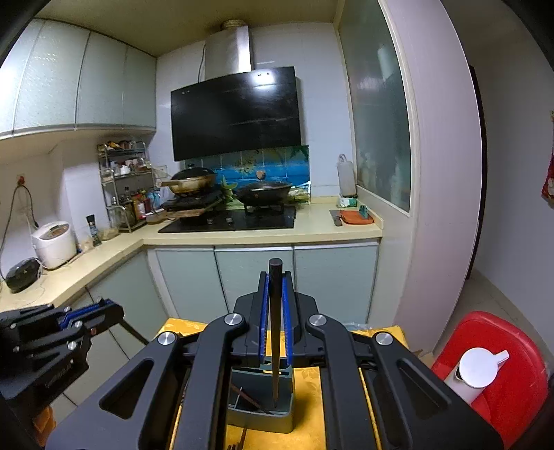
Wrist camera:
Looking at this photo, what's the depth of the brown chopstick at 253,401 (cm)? Looking through the camera, the brown chopstick at 253,401 is about 23.9 cm away.
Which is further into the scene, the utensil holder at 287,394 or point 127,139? Checking the utensil holder at 287,394 against point 127,139, the farther from the camera turns out to be point 127,139.
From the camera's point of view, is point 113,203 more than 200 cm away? no
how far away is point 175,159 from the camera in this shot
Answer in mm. The camera is separated from point 175,159 by 1283 mm.
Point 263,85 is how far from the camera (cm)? Point 263,85 is at a depth of 107.8 cm.
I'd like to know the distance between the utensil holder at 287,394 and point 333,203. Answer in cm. The utensil holder at 287,394 and point 333,203 sit about 125.2 cm from each other.
